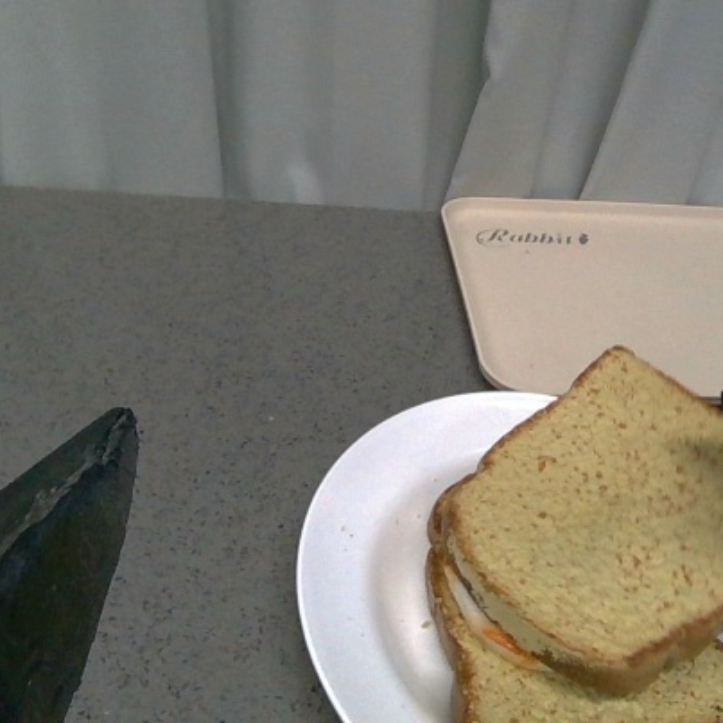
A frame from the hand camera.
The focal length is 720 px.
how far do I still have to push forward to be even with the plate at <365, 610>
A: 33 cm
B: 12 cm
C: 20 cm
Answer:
B
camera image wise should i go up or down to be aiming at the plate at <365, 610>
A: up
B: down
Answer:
B
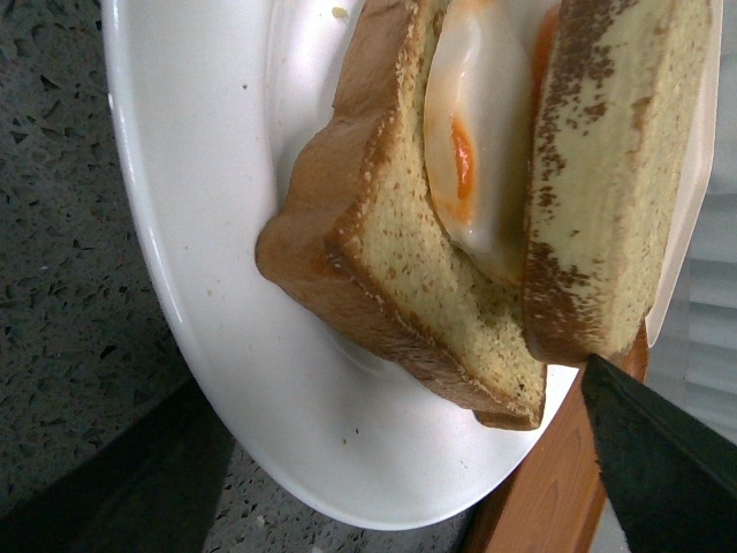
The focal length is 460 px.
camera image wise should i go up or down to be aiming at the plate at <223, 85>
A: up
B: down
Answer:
A
